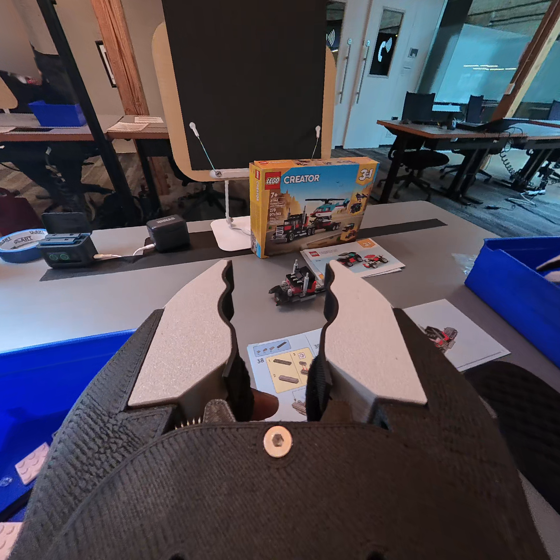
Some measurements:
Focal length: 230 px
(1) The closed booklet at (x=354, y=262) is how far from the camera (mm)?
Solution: 535
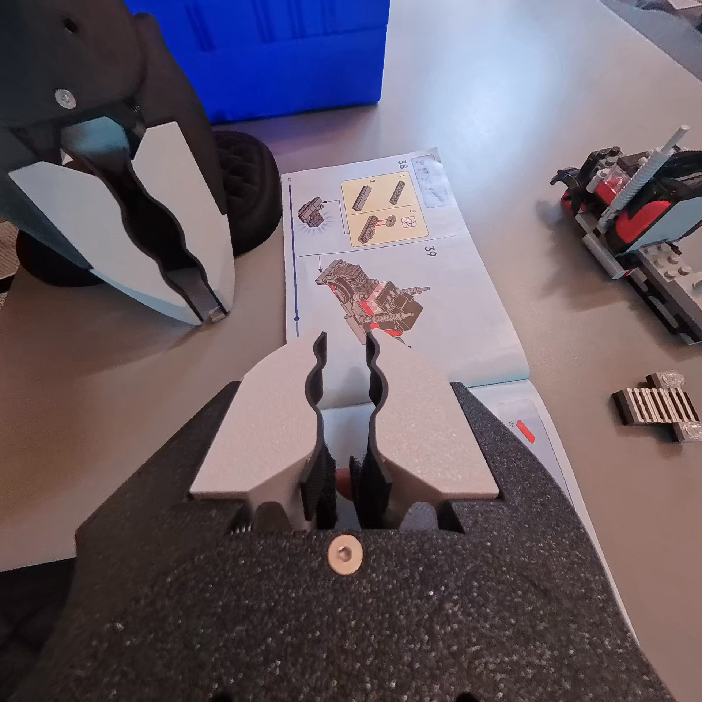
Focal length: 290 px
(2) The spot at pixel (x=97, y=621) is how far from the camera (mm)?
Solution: 45
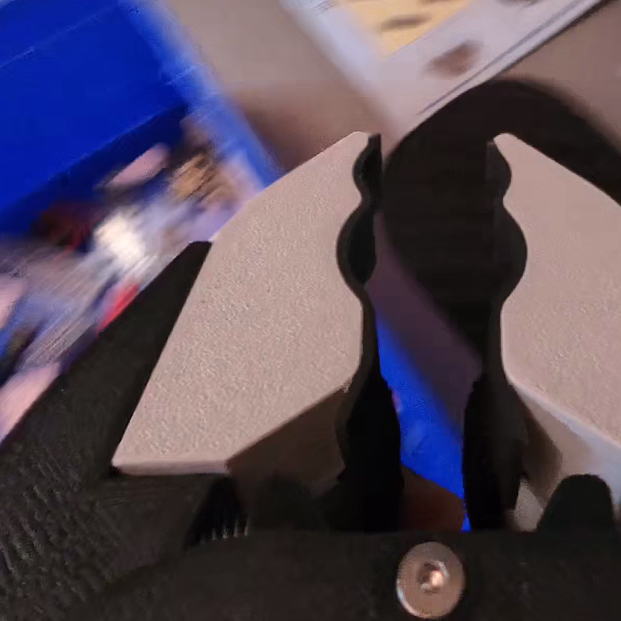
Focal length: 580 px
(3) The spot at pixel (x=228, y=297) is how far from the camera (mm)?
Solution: 89
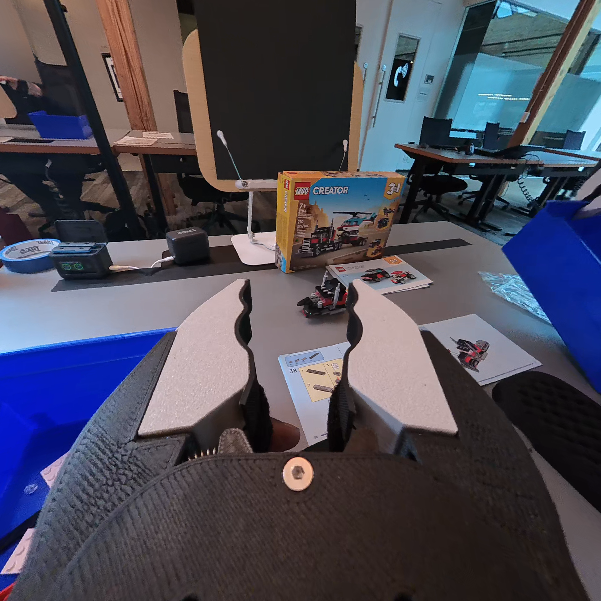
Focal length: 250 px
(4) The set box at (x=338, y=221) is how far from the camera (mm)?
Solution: 517
